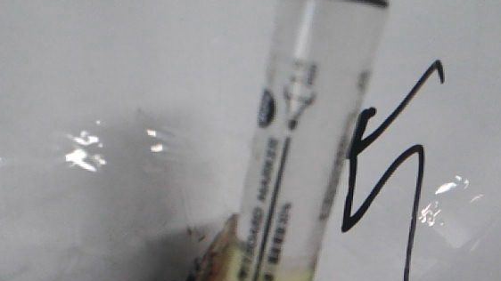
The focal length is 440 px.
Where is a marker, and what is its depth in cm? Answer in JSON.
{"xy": [255, 278], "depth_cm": 7.8}
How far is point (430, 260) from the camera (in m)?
0.190
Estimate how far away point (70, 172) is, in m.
0.104
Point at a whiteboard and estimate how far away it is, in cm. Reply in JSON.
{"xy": [142, 72], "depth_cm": 10.8}
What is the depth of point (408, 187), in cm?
17.3
